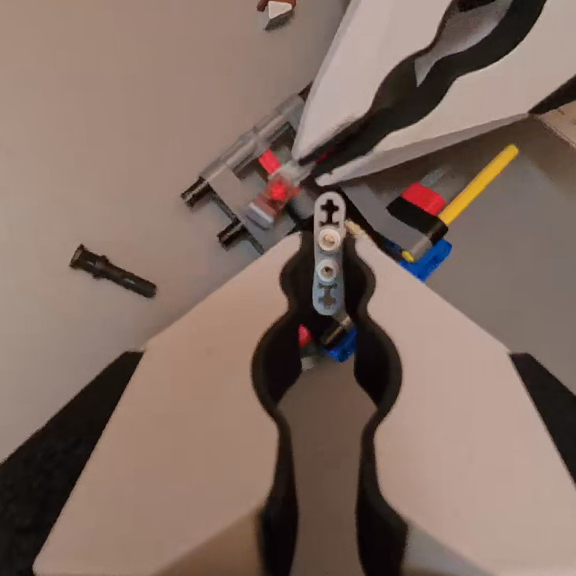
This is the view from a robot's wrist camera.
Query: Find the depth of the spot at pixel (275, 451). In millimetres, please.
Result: 79 mm
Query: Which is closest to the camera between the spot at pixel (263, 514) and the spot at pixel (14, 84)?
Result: the spot at pixel (263, 514)
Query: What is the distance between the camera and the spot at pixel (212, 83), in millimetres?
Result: 193 mm
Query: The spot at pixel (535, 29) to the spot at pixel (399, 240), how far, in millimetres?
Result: 70 mm
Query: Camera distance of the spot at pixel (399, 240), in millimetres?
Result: 187 mm
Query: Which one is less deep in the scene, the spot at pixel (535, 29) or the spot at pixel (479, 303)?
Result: the spot at pixel (535, 29)
